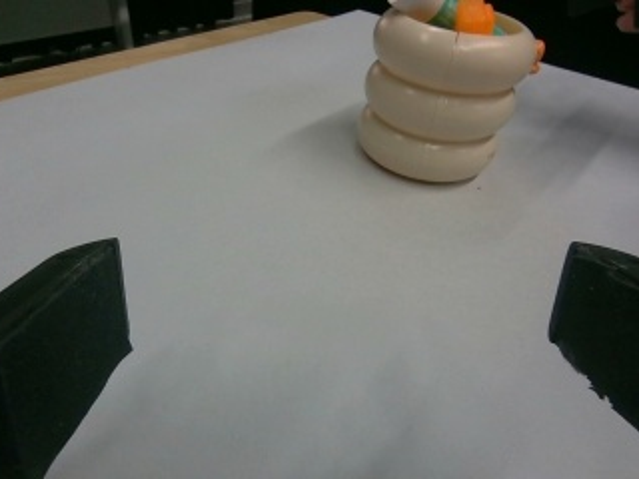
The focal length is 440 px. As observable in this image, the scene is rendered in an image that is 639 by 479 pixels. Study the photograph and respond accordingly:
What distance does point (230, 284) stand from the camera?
219 mm

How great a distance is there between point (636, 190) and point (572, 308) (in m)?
0.325

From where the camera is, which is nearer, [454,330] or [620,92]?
[454,330]

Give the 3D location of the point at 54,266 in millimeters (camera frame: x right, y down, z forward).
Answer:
(-46, 5, 73)

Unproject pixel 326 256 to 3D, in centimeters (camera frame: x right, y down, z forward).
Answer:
(0.4, 1.0, 24.4)

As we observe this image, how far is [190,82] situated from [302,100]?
10.7cm

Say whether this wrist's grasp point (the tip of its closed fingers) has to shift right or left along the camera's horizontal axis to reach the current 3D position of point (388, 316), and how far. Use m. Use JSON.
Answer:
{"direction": "right", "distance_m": 0.030}

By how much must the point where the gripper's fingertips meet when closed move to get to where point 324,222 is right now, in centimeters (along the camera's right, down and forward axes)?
(-0.1, -1.8, 15.3)

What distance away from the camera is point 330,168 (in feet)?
1.028

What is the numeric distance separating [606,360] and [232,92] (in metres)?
0.374

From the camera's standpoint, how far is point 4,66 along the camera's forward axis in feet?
5.723

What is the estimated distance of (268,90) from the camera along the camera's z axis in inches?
16.00

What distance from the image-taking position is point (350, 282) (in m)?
0.231

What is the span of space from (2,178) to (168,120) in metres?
0.125

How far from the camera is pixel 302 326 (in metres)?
0.205

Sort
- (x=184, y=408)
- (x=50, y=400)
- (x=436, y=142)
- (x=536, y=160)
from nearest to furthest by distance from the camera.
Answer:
(x=50, y=400)
(x=184, y=408)
(x=436, y=142)
(x=536, y=160)

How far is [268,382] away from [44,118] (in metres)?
0.283

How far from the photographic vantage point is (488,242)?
10.66 inches

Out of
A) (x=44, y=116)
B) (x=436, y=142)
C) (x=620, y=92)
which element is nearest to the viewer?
(x=436, y=142)

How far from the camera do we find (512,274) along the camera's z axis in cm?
25.1

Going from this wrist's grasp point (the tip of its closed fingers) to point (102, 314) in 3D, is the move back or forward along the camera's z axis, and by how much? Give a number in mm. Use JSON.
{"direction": "back", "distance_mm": 37}

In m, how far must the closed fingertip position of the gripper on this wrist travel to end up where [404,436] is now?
0.095

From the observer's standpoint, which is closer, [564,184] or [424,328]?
[424,328]

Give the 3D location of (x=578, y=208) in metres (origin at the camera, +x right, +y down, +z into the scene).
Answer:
(0.181, -0.022, 0.312)

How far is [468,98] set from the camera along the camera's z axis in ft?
0.887

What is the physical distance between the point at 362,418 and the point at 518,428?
0.064 meters

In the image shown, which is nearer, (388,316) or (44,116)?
(388,316)
